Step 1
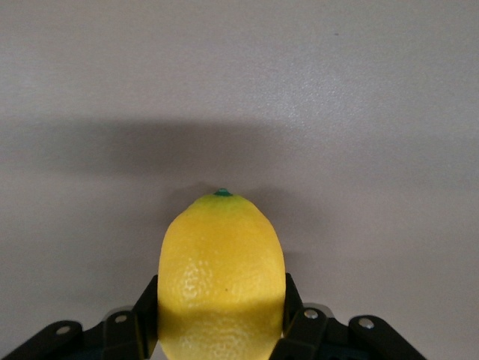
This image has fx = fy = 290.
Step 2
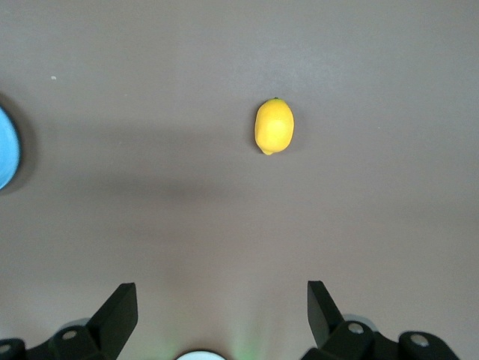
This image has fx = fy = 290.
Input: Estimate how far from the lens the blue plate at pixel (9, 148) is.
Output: 48.1 centimeters
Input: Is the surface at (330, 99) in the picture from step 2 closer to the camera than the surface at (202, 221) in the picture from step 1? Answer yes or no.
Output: no
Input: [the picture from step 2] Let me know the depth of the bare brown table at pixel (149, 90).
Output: 47.1 centimeters
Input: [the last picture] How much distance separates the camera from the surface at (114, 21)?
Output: 44.1 centimeters
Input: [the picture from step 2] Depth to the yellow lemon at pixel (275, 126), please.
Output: 44.8 centimeters
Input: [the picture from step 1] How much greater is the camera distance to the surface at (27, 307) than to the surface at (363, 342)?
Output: 7.2 centimeters
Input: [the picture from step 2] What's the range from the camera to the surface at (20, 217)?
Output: 53.0 centimeters
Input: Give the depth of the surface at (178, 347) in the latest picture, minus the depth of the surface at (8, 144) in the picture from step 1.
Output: 48.4 centimeters
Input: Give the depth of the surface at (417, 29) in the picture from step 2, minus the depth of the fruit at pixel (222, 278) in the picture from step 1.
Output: 33.7 centimeters
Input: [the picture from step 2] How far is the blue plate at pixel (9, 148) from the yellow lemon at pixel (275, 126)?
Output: 44.6 centimeters
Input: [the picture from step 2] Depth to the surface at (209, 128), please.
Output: 49.4 centimeters
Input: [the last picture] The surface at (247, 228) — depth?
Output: 54.8 centimeters
